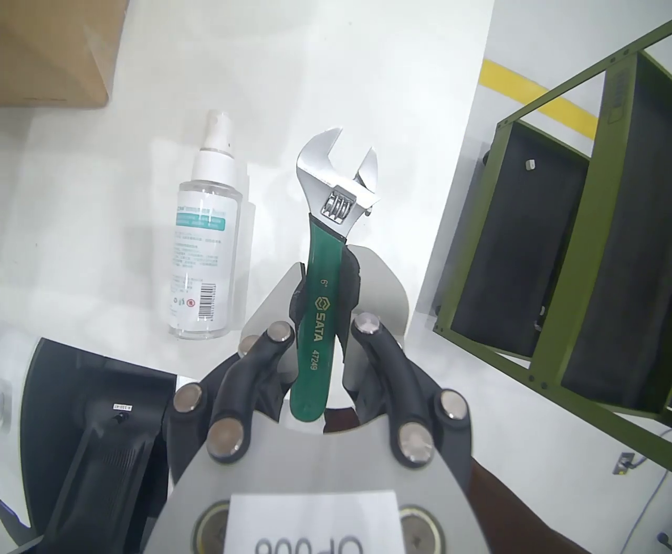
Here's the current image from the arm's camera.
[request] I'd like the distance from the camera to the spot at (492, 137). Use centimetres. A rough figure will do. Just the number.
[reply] 83
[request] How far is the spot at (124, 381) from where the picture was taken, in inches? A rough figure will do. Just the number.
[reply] 21
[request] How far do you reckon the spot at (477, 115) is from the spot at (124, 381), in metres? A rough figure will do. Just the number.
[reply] 1.27
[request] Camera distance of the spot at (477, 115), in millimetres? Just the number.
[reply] 822
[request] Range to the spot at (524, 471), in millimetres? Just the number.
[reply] 939
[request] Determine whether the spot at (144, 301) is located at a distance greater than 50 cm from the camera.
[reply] No.
